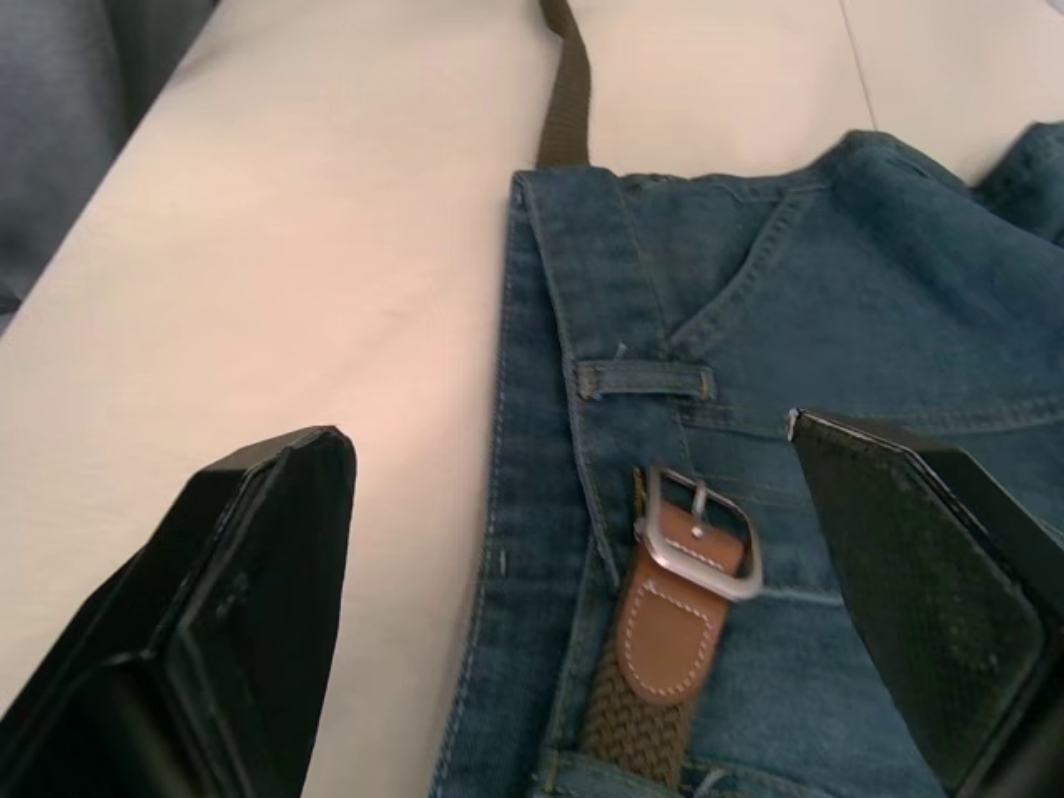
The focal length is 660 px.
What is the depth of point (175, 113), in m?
0.336
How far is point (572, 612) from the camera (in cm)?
20.6
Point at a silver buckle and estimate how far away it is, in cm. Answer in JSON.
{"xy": [737, 589], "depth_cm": 20.3}
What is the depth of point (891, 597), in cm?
7.6
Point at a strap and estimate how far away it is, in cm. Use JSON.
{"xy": [562, 142], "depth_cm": 33.4}
